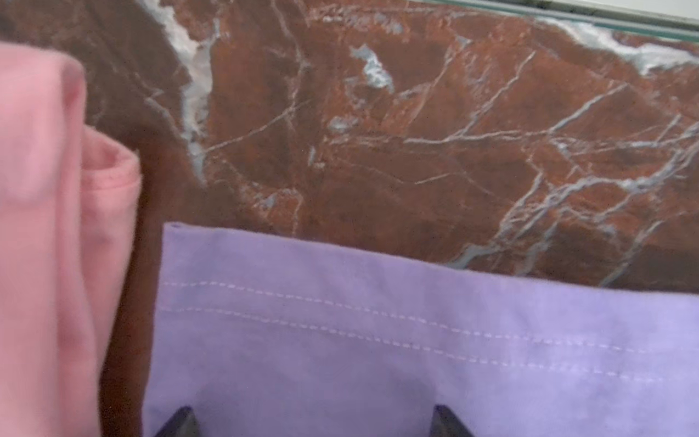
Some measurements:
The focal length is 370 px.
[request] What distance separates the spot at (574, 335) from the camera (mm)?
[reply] 103 millimetres.
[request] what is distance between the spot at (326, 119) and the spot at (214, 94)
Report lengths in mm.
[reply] 33 millimetres.
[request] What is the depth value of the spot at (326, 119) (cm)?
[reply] 10.6 centimetres.
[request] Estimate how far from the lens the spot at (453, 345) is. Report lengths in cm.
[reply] 9.9 centimetres.
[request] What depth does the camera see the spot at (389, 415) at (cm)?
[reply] 9.5 centimetres.
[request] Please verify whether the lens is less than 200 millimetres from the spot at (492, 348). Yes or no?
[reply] Yes.
